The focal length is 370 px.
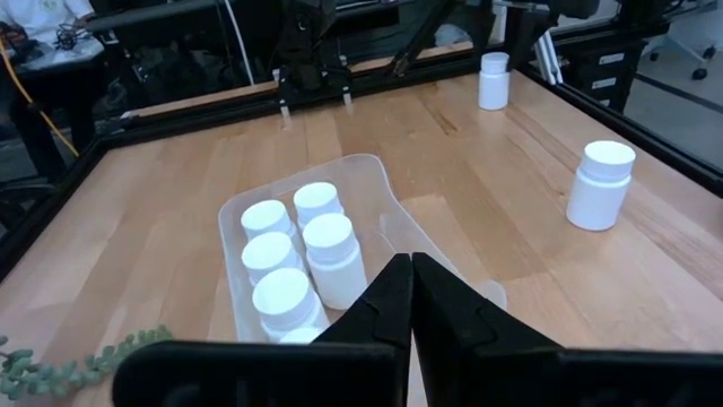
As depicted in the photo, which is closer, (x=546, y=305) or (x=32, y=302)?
(x=546, y=305)

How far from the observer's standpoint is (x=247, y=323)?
0.23 meters

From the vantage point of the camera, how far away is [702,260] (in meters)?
0.28

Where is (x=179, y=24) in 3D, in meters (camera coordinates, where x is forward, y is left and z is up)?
(0.850, 0.436, 0.429)

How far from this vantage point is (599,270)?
0.29m

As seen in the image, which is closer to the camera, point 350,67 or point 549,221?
point 549,221

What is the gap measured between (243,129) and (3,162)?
122.79 inches

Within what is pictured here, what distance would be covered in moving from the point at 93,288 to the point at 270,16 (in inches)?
28.18

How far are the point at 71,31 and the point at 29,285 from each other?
78.96 inches

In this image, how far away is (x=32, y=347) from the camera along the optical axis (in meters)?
0.31

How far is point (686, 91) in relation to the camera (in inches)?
84.71

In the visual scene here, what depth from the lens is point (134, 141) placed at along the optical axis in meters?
0.62

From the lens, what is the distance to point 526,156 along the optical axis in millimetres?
427

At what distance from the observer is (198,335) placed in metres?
0.29

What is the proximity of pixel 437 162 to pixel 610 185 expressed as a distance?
0.19 m

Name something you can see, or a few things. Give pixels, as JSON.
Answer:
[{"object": "clear shallow tray", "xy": [373, 170]}]

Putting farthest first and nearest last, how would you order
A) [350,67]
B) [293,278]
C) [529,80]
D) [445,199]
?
1. [350,67]
2. [529,80]
3. [445,199]
4. [293,278]

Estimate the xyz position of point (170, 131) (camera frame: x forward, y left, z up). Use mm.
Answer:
(618, 331, 128)
